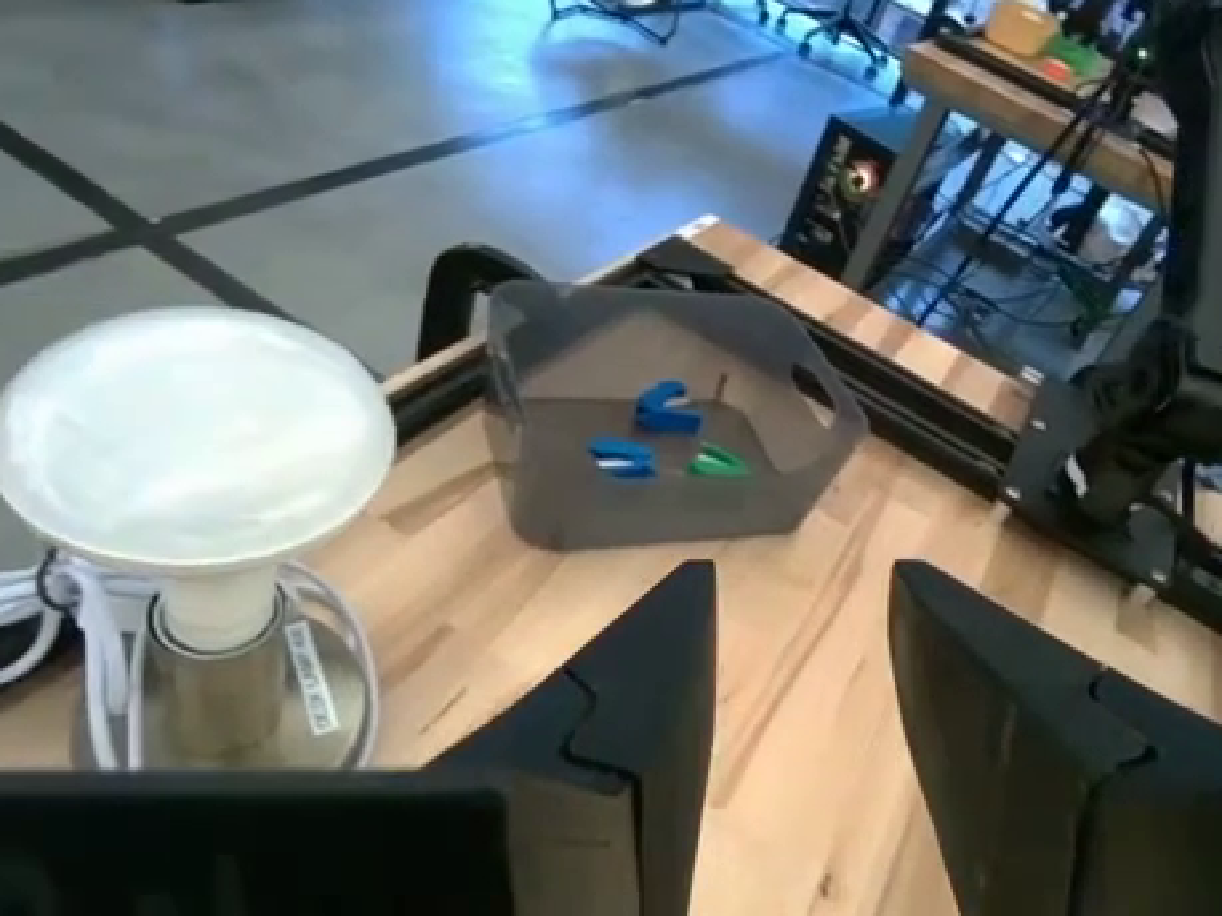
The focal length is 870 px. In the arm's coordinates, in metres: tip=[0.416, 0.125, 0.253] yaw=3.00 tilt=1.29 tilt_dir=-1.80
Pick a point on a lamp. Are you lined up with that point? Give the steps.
Lamp: pixel (187, 438)
Where the gripper would land, going straight down: below the image
Error right in the image ≈ -0.128 m
Error up in the image ≈ 0.100 m
Image right, in the arm's axes = (cos(yaw), sin(yaw)) = (cos(3.00), sin(3.00)) = (-0.990, 0.141)
Image up, in the arm's axes = (-sin(yaw), cos(yaw)) = (-0.141, -0.990)
Move = error right · image right + error up · image up = -0.128 · (-0.990, 0.141) + 0.100 · (-0.141, -0.990) = (0.113, -0.117) m
New position = tip + move = (0.416, 0.125) + (0.113, -0.117) = (0.529, 0.008) m
Distance to move = √(0.113² + (-0.117)²) = 0.163 m
Lined up (within 0.02 m)? 0.163 ≥ 0.02, so no
